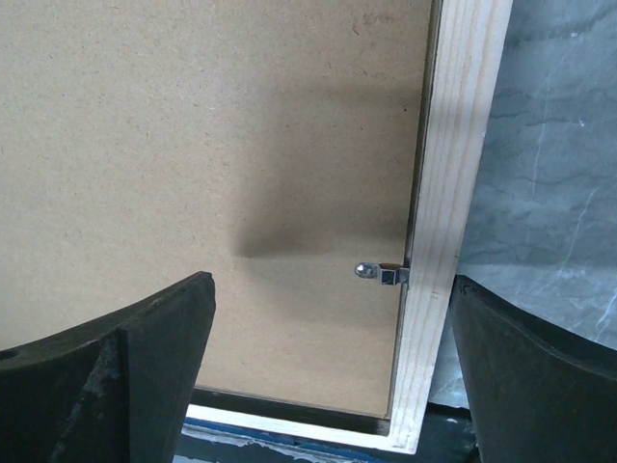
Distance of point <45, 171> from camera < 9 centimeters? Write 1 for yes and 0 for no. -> 0
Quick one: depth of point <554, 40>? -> 10.5 centimeters
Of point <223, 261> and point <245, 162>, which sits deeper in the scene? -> point <223, 261>
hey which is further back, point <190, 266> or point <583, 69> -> point <190, 266>
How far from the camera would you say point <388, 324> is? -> 17.4 centimeters
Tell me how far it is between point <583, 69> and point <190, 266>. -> 15.7 centimeters
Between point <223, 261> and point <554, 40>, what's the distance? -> 13.8 centimeters
